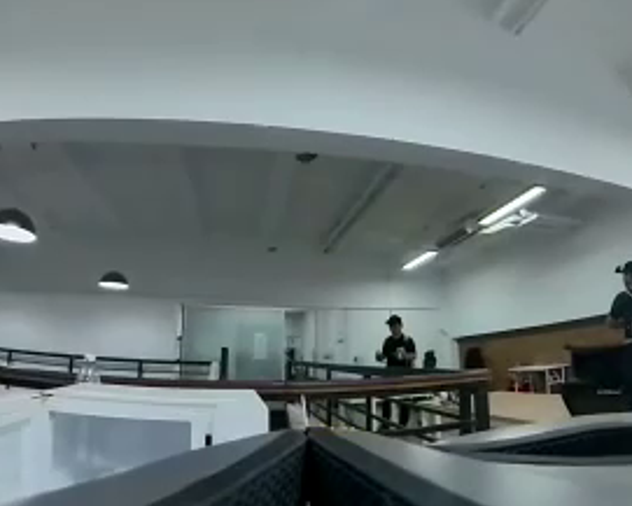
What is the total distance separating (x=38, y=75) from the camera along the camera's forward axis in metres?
1.480

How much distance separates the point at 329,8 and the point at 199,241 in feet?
14.040

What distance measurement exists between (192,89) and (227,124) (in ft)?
0.954

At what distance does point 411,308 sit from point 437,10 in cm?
464.6

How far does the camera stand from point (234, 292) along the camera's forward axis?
5.424 metres

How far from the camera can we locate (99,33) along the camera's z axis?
1636 millimetres

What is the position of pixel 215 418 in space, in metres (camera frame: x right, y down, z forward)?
(-0.178, 0.300, 0.585)

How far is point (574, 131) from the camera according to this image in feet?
7.030

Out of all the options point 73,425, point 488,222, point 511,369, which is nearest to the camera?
point 73,425

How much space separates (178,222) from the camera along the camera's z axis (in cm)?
506.3

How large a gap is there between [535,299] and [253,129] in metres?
5.338

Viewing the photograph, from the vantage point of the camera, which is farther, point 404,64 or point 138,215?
point 138,215

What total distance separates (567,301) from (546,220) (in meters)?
1.364

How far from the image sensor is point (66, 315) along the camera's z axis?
490.7 cm

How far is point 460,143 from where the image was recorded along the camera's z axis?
6.034 feet

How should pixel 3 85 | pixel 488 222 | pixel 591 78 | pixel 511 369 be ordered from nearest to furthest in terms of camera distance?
1. pixel 3 85
2. pixel 591 78
3. pixel 488 222
4. pixel 511 369

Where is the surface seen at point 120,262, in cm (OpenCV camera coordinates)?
(-316.7, 15.4, 520.8)

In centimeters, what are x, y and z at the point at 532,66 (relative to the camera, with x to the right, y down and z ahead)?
(164.6, -139.7, 225.4)

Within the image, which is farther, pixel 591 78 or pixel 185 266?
pixel 185 266

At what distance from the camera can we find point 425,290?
5.994 meters

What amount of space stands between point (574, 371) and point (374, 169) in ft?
11.335

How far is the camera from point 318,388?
1243 mm
